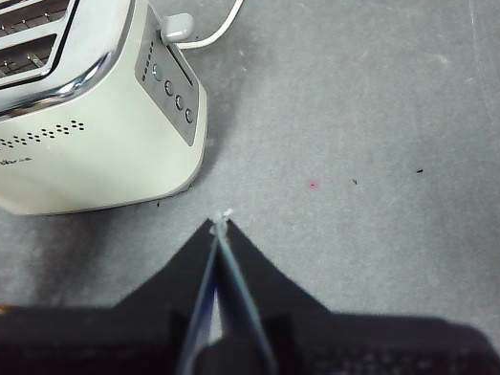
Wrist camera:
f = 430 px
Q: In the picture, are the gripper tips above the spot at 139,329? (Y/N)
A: Y
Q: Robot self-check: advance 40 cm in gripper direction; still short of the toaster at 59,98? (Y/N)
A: N
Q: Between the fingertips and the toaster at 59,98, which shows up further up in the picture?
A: the toaster at 59,98
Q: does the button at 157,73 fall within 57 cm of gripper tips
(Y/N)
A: Y
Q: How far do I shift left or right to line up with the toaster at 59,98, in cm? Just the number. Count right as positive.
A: -11.5
